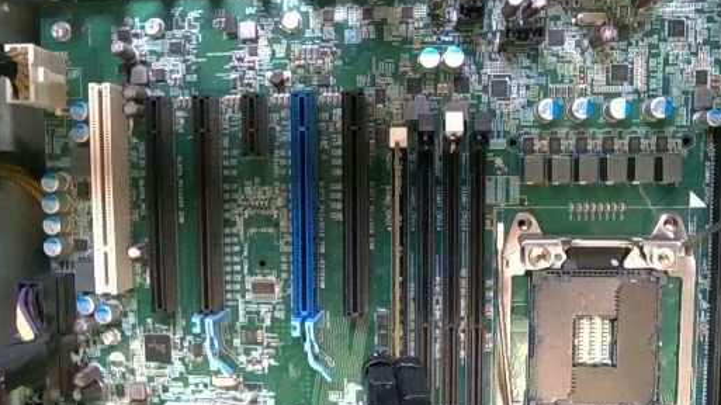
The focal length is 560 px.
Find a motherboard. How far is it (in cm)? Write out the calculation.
Location: (301, 182)
Edge pixels: (46, 204), (712, 191)
Apparent span = sqrt((712 - 46)**2 + (204 - 191)**2) = 666 px
True span ~ 26.8 cm
Distance from the camera = focal length * true span / apparent span = 560 * 26.8 / 666 = 22.5 cm
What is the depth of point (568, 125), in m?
0.216
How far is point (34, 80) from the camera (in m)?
0.213
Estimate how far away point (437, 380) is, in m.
0.225
